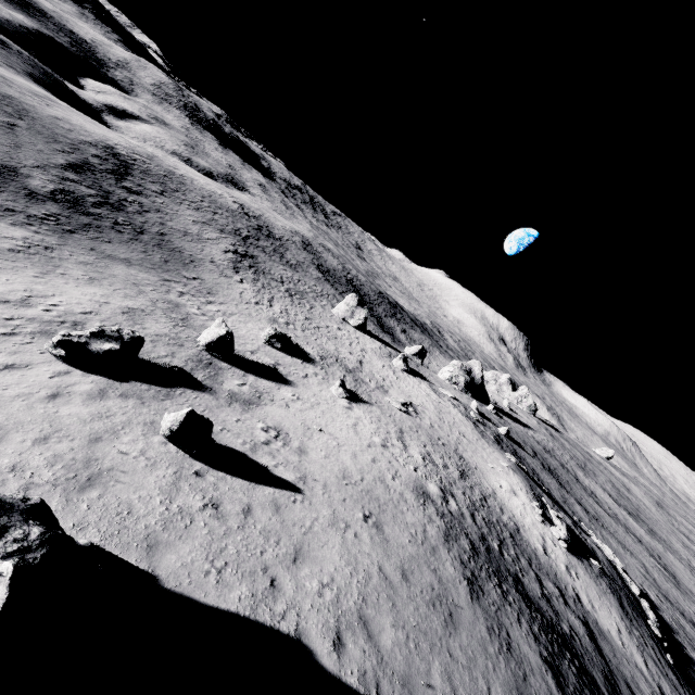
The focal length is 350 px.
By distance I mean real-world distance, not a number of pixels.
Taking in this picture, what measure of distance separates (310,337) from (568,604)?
102 ft

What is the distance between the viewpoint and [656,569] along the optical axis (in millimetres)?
47500

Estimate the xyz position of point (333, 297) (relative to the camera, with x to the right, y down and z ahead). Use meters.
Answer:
(-2.78, -10.33, 71.06)

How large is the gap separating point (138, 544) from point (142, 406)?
21.2 feet

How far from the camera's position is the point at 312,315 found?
49844 millimetres

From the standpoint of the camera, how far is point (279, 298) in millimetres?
48156

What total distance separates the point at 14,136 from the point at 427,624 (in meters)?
50.7

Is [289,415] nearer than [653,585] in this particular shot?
Yes

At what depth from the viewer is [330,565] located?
34.0 feet

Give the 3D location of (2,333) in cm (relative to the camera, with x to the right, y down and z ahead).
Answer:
(-1319, -52, 1330)

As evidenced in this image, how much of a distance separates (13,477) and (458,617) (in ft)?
44.3

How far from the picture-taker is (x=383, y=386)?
1476 inches

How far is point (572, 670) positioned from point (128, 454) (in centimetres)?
1825

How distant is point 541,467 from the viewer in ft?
166

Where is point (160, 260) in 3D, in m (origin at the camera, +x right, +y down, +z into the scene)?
(-18.83, -8.79, 34.94)

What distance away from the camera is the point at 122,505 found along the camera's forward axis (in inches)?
341

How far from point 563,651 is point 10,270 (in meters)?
31.6

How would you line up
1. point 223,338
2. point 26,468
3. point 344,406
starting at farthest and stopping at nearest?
point 344,406 → point 223,338 → point 26,468

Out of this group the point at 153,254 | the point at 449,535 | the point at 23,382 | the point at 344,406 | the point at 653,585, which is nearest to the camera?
the point at 23,382

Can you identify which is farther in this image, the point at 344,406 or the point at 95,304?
the point at 344,406

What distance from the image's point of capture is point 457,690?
9.20 m

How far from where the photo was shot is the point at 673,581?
48344 millimetres
